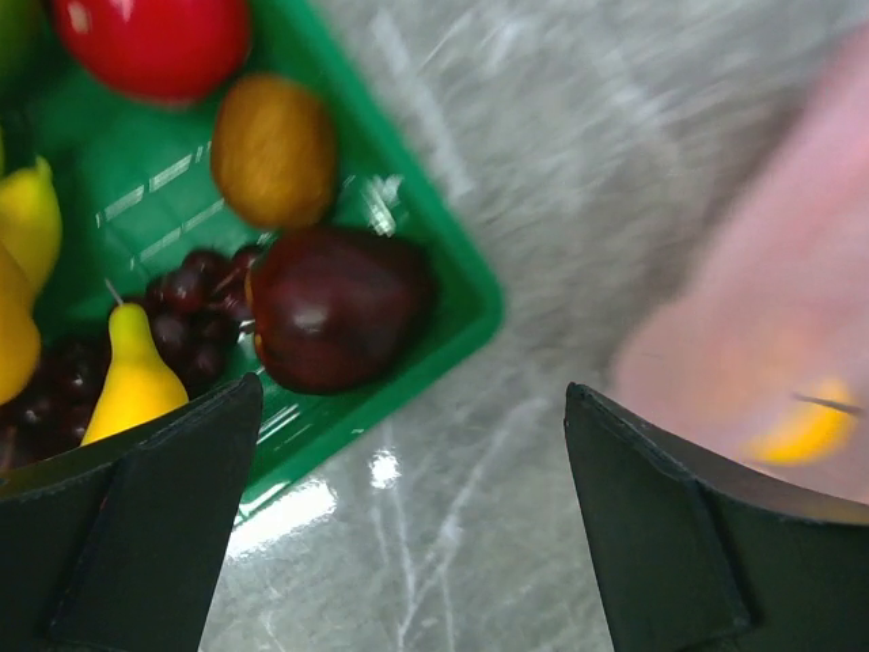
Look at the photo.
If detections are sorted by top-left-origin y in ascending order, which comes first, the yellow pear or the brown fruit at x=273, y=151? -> the brown fruit
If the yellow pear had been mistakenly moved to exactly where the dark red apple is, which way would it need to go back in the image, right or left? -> left
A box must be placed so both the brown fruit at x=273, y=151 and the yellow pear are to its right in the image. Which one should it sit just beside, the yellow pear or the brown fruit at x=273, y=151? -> the yellow pear
